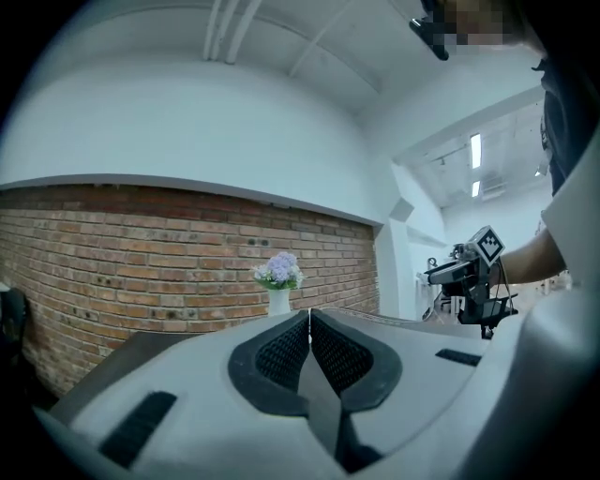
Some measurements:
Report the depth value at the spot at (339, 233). 106.1 centimeters
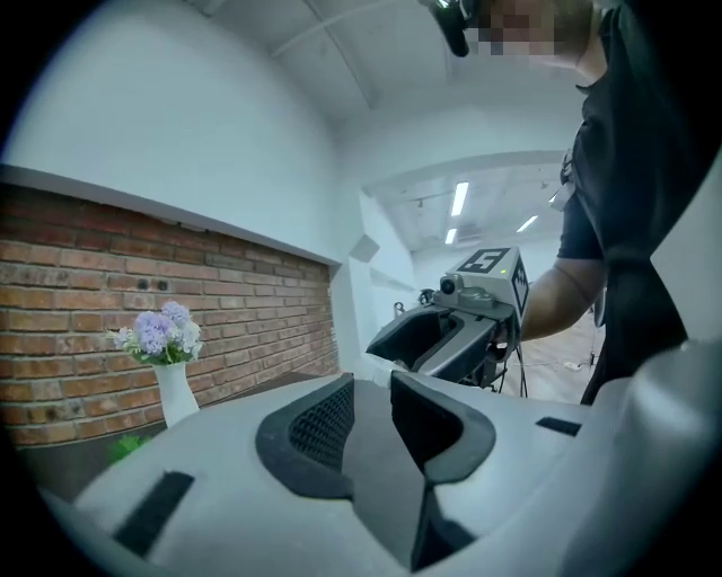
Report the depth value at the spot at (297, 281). 101.0 centimeters
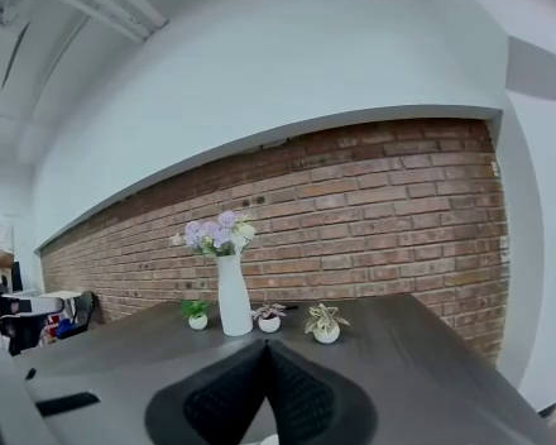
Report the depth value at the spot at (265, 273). 78.2 centimeters
